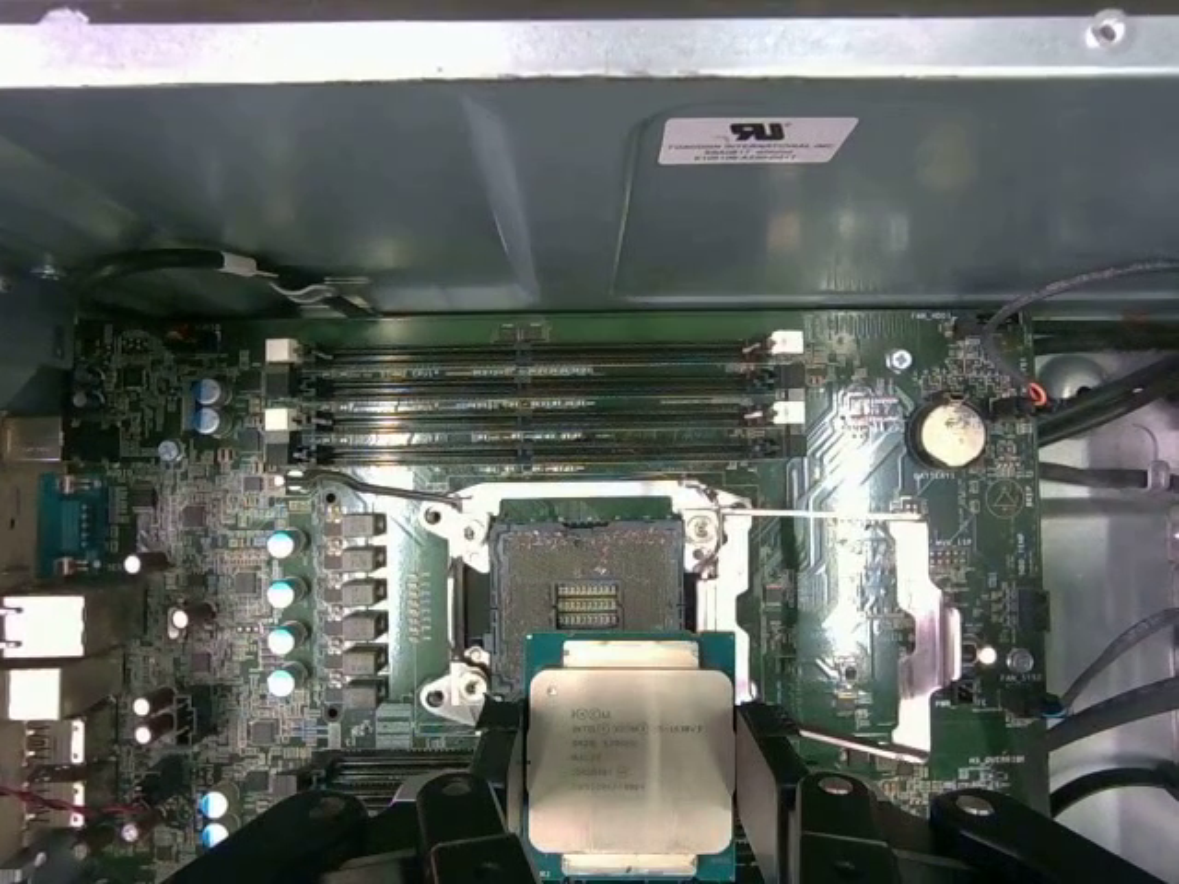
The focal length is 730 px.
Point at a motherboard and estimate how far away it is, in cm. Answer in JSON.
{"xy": [341, 514], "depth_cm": 22.7}
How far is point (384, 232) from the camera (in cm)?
16.7
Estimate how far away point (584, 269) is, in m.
0.192
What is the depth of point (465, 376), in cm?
22.8
